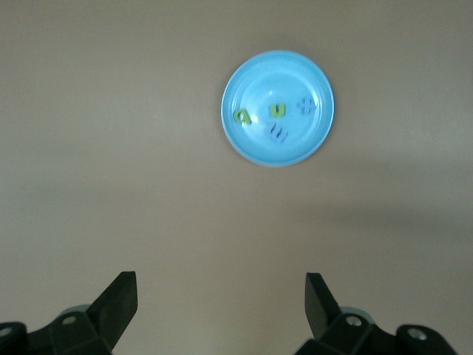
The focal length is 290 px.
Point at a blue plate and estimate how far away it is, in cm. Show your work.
Location: (247, 144)
Edges: (277, 50), (277, 166)
Span in pixels = 166 − 50 = 116 px
Actual span ≈ 20.3 cm
Depth = focal length × actual span ÷ span in pixels = 290 × 20.3 ÷ 116 = 50.8 cm
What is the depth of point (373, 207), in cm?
53.7
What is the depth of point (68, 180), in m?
0.608
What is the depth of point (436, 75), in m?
0.493
